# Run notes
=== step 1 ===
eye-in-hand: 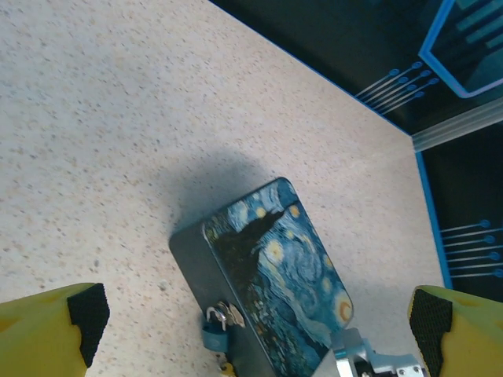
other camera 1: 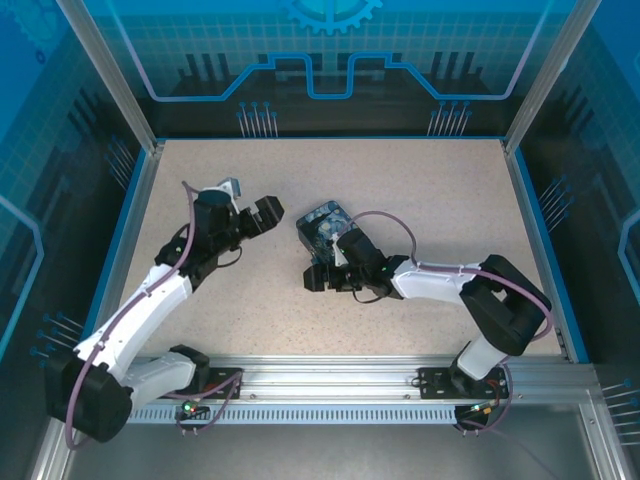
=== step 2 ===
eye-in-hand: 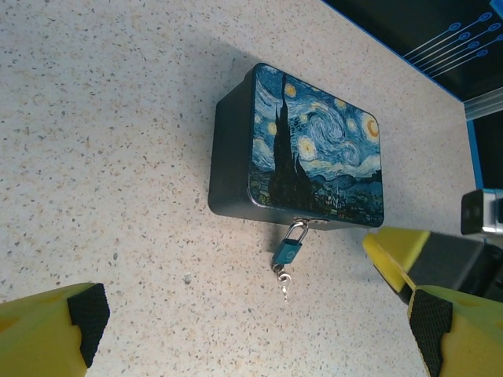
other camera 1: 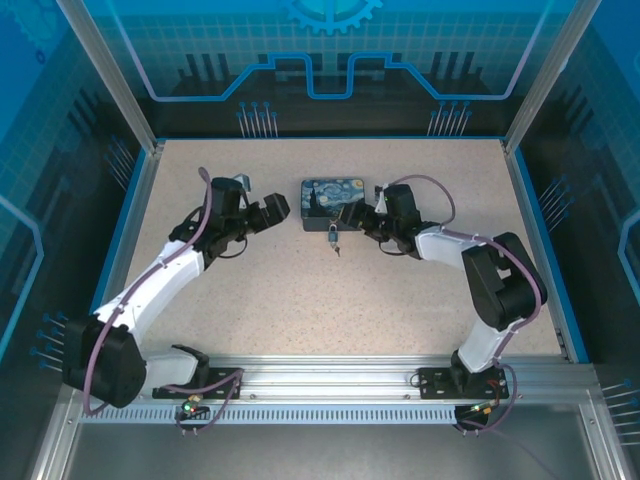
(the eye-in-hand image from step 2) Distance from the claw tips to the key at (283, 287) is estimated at 244 millimetres.
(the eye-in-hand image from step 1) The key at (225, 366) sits 254 millimetres from the gripper's fingertips.
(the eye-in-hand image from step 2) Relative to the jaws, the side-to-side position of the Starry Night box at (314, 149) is 53 millimetres right.
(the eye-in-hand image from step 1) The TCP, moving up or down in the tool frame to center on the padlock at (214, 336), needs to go 180 millimetres down.
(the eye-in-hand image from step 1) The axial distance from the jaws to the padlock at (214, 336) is 122 millimetres.
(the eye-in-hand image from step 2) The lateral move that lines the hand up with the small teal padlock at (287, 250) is 31 millimetres right.
